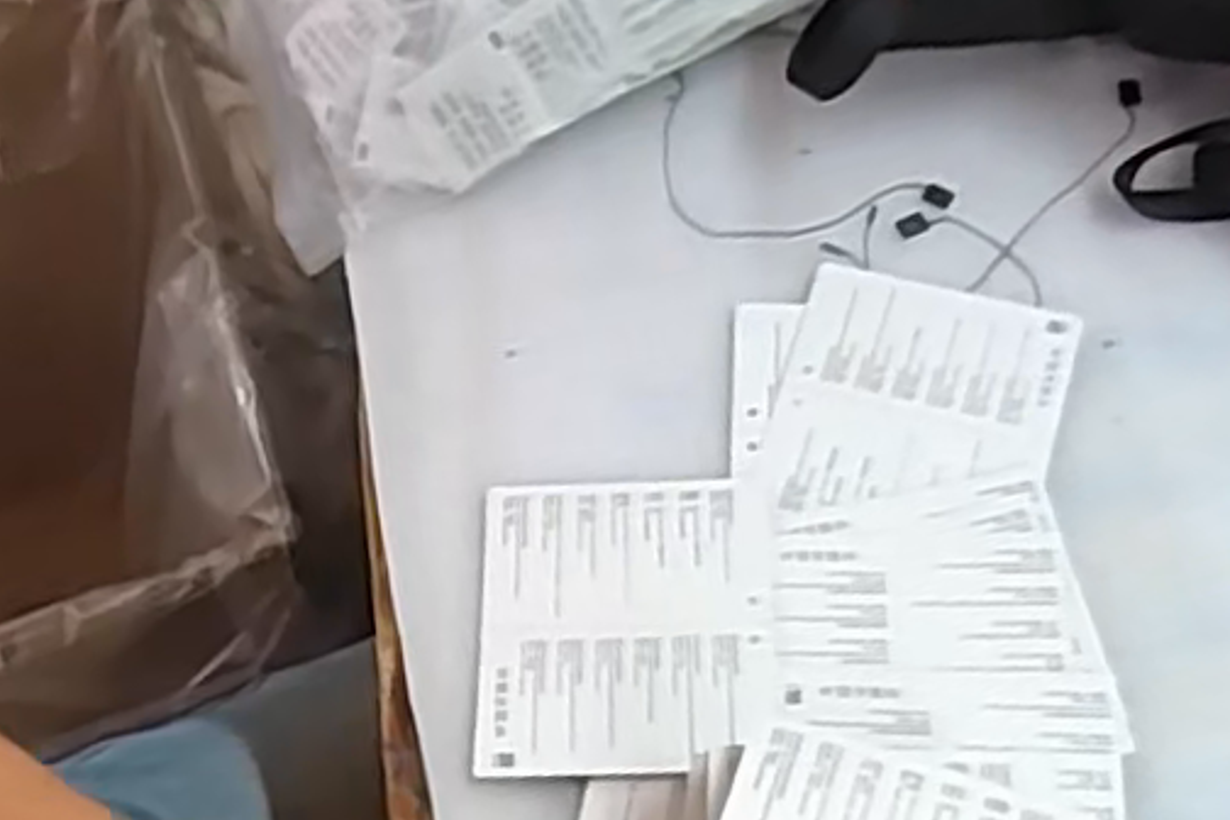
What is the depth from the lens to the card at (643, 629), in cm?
46.5
